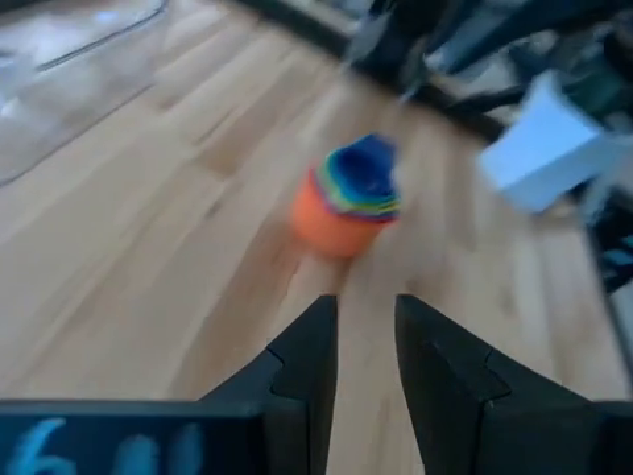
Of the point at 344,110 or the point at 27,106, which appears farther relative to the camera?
the point at 344,110

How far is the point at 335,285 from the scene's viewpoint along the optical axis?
1.187ft

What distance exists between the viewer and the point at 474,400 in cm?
6.0

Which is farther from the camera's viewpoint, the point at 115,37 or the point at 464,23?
the point at 115,37

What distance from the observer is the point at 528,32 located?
8.32 inches

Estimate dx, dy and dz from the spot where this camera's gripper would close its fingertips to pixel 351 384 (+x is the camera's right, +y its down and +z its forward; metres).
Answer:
(0.011, 0.086, 0.196)

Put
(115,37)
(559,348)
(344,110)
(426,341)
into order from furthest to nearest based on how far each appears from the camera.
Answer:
1. (344,110)
2. (115,37)
3. (559,348)
4. (426,341)

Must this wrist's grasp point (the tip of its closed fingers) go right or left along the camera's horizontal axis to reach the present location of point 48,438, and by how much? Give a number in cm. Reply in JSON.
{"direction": "left", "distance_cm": 3.7}

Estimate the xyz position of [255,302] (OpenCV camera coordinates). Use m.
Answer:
(-0.045, 0.049, 0.321)

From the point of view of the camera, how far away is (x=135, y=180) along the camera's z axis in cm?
35.5

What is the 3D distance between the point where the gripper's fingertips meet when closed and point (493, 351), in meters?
0.039

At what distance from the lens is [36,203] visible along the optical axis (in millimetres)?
306

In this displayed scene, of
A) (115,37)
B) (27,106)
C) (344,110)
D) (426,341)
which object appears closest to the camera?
(426,341)

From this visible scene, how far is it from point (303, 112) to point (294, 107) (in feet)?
0.044

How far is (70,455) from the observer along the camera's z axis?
3.7 cm

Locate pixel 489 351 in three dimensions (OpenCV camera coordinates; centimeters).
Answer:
(3.0, 2.0, 7.3)

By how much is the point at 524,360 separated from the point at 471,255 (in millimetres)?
125

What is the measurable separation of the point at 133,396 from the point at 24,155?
0.684 ft

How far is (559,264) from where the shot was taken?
522mm

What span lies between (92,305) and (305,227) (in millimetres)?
172

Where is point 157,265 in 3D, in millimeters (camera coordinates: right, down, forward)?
(-114, 20, 311)

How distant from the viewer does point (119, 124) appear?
390 mm

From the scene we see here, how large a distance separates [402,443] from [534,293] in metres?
0.264

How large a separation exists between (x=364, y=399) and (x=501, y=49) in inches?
9.45

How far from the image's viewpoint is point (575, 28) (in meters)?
0.220

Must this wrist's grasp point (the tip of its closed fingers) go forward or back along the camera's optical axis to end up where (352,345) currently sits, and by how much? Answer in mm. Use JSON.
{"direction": "forward", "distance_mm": 220}
